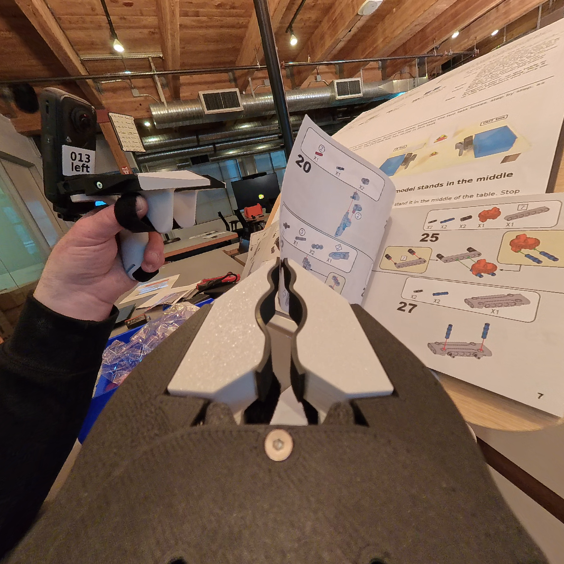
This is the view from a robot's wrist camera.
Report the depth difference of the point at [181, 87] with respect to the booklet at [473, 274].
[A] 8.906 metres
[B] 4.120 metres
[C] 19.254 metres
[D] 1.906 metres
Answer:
B
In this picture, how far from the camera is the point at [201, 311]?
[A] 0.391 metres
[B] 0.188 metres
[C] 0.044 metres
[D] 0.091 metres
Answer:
D
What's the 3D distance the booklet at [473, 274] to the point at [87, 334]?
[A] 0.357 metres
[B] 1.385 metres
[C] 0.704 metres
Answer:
A
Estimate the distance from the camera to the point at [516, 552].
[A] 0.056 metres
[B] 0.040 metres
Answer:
B
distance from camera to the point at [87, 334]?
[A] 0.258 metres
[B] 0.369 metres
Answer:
A
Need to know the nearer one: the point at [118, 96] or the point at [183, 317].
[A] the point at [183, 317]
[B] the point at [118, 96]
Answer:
A
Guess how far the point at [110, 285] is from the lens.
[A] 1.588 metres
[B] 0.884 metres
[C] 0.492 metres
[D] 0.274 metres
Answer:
D
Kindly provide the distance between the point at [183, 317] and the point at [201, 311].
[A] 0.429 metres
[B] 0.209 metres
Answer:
A
